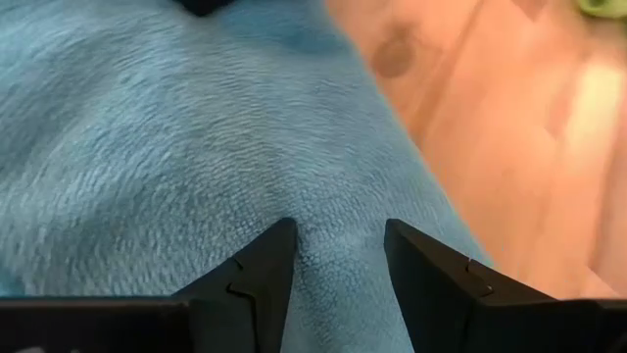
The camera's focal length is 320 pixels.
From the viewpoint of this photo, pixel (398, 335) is 12 centimeters away.
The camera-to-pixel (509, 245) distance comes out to 15 centimeters.
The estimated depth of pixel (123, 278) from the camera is 9 centimeters.
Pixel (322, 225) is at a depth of 11 centimeters.
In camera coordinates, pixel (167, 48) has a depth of 11 centimeters.
